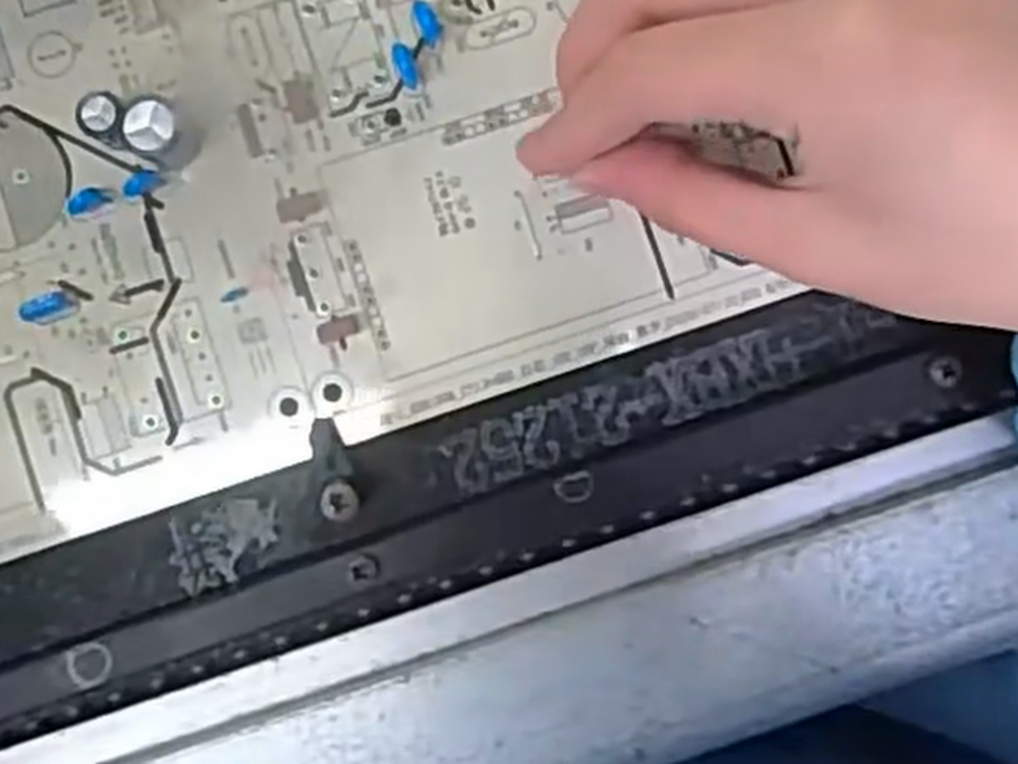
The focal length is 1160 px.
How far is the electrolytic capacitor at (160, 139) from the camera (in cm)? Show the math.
Edges: (126, 108), (191, 160)
Actual size: about 1.8 cm
Apparent size = sqrt((191 - 126)^2 + (160 - 108)^2) = 83 px
Depth = focal length * actual size / apparent size = 1160 * 1.8 / 83 = 25.2 cm
